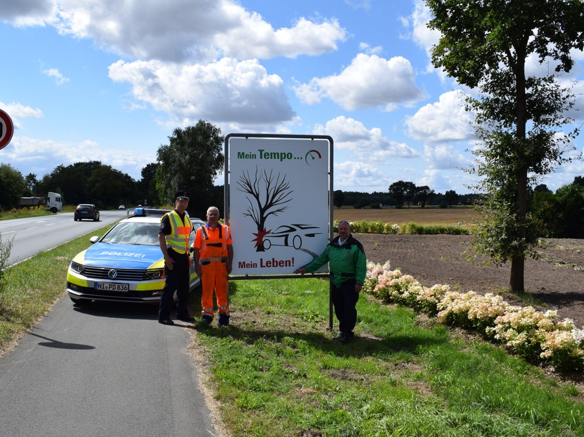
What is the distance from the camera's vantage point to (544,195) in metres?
34.3

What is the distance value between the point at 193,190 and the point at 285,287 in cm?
5962

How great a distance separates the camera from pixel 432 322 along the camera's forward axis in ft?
28.3

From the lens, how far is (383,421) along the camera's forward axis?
452cm

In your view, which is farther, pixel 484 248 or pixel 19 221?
pixel 19 221

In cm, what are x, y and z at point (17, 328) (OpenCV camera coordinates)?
(-370, 149, 753)

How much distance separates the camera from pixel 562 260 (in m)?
17.4

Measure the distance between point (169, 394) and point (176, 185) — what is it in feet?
218

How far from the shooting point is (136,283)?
9.23 metres

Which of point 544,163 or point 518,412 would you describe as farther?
point 544,163

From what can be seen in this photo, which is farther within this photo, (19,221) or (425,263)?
(19,221)

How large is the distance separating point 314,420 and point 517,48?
953cm

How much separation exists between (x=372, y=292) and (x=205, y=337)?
4.59 m

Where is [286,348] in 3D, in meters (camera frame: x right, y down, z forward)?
(-0.07, 1.67, 7.23)

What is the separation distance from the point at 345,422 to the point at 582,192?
33.9 metres

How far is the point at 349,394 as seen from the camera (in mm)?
5307

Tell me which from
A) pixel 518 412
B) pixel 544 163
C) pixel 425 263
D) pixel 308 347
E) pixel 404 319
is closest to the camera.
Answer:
pixel 518 412

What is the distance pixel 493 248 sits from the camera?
1146 cm

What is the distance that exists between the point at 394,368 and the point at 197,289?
20.7 feet

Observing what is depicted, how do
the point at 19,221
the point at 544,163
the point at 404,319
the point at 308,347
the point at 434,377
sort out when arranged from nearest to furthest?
the point at 434,377 < the point at 308,347 < the point at 404,319 < the point at 544,163 < the point at 19,221

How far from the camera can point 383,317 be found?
9.06 metres

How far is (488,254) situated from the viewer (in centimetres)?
1169

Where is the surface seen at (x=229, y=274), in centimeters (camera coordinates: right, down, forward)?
(-94, 84, 839)
